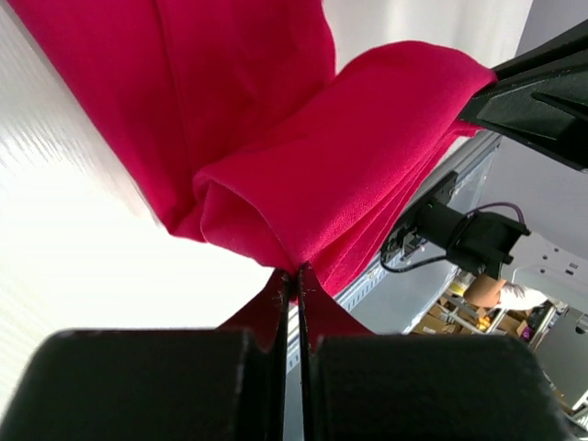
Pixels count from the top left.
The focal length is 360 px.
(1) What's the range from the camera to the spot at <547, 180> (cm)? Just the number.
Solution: 71.2
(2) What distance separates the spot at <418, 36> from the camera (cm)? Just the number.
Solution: 34.9
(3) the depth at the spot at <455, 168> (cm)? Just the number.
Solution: 60.9
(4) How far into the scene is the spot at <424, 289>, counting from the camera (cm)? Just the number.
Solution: 87.1
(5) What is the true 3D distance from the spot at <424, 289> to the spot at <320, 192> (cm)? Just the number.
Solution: 80.9
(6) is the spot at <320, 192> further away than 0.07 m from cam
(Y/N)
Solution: Y.
